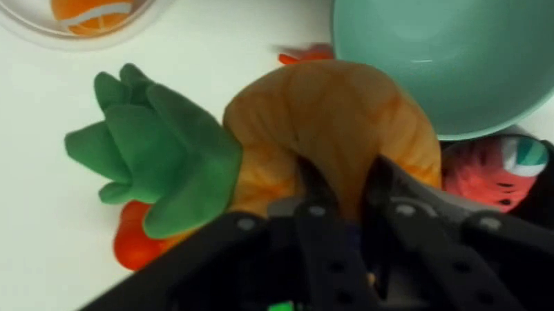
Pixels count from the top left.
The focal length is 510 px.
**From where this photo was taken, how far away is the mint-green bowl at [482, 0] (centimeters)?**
38.3cm

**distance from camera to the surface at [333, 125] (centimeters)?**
16.1cm

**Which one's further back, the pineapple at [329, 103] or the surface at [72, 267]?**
the surface at [72, 267]

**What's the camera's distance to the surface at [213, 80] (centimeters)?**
41.2cm

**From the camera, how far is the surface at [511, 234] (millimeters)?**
121mm

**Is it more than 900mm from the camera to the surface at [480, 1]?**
no

